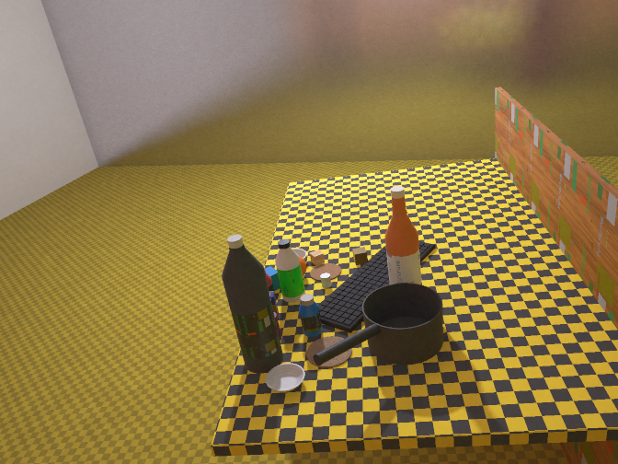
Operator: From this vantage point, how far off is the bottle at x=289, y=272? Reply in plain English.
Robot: Relative to the camera, the bottle at x=289, y=272 sits at a depth of 134.4 centimetres.
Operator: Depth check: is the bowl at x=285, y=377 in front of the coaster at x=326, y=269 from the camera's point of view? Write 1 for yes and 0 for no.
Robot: 1
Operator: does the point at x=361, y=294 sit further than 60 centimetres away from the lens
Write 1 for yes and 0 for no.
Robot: 1
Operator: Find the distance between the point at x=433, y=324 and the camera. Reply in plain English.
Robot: Relative to the camera, the point at x=433, y=324 sits at a depth of 108.4 centimetres.
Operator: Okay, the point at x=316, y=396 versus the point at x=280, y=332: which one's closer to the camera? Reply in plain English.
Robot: From the camera's viewpoint, the closer of the point at x=316, y=396 and the point at x=280, y=332 is the point at x=316, y=396.
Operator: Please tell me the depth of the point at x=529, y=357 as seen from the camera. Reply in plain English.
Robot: The camera sees the point at x=529, y=357 at a depth of 107.5 centimetres.
